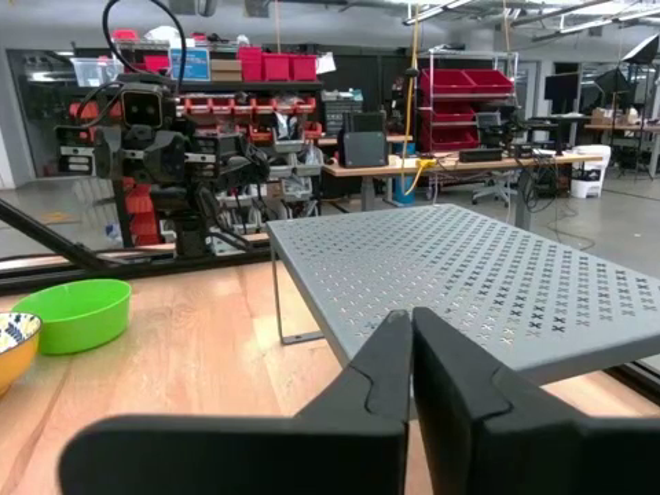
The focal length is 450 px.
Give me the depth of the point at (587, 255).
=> 32.2 cm.
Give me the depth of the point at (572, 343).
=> 20.6 cm.
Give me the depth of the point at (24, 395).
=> 44.4 cm.
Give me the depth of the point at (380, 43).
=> 535.9 cm.
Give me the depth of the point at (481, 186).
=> 503.6 cm.
